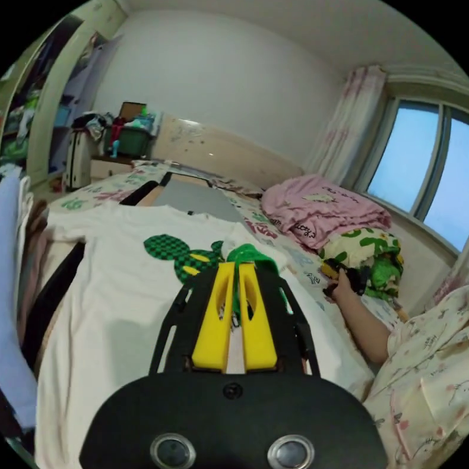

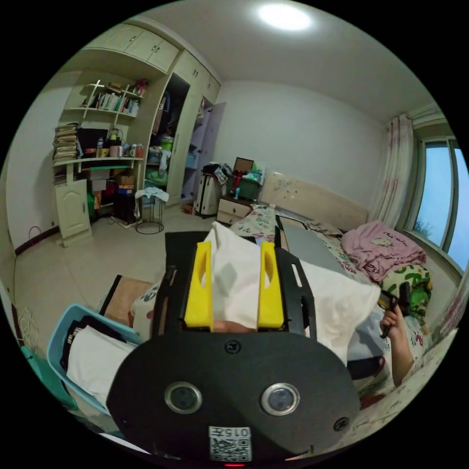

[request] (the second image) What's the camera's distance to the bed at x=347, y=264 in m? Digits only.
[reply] 1.104
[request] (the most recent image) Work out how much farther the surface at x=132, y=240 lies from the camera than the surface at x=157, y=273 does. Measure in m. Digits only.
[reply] 0.346
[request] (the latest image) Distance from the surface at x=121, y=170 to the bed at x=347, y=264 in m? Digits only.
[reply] 3.472
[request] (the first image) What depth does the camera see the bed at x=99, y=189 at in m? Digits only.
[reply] 0.804
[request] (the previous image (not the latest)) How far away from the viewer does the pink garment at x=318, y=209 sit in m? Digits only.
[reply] 1.156
